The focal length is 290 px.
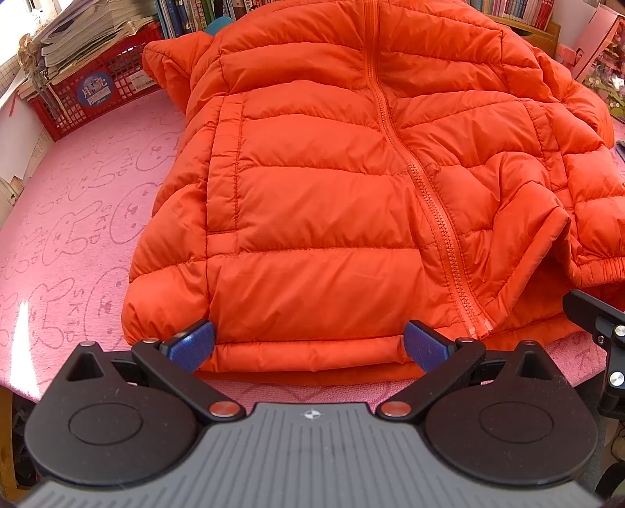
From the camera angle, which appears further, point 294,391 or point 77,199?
point 77,199

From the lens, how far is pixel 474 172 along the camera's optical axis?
0.607ft

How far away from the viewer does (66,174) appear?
334mm

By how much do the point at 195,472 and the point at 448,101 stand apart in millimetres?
286

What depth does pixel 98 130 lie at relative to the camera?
39.8 cm

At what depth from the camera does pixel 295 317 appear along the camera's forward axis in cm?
14.3

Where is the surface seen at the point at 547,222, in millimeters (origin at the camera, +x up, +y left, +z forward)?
(17, -126, 118)

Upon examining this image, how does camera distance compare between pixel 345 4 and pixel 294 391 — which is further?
pixel 345 4

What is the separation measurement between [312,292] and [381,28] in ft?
0.863

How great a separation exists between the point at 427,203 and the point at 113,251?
262 mm

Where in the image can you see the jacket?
(312,195)

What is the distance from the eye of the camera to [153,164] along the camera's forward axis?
28.4cm

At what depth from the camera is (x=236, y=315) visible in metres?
0.142

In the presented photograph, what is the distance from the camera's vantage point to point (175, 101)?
12.23 inches

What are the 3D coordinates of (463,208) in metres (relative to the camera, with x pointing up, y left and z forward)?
(0.029, -0.097, 0.167)

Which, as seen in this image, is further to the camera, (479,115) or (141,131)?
(141,131)

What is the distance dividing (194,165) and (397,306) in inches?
5.99

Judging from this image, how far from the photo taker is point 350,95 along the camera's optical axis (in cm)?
22.2
